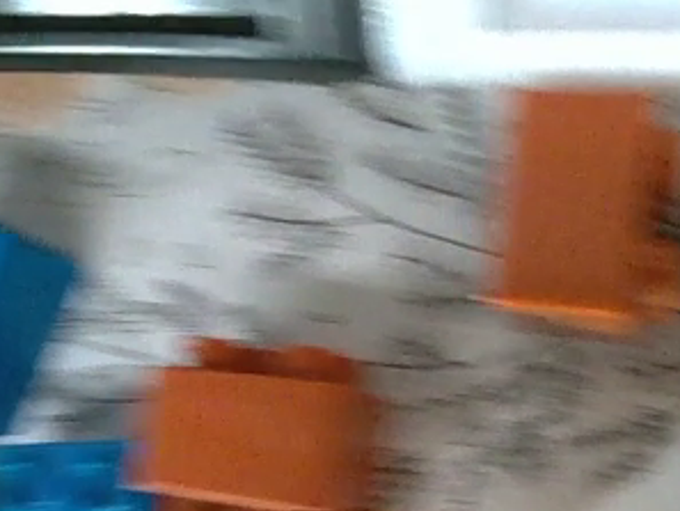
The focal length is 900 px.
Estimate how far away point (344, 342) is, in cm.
16.3
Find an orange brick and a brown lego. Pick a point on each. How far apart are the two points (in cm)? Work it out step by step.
Orange brick: at (257, 427), depth ~ 13.3 cm
Brown lego: at (591, 168), depth ~ 12.2 cm
Offset across the image ~ 5.9 cm
Depth offset = 13.3 - 12.2 = 1.1 cm
Distance = sqrt(offset across the image**2 + depth offset**2) = sqrt(5.9**2 + 1.1**2) = 6.0 cm
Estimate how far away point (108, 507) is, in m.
0.152
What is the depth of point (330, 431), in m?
0.130
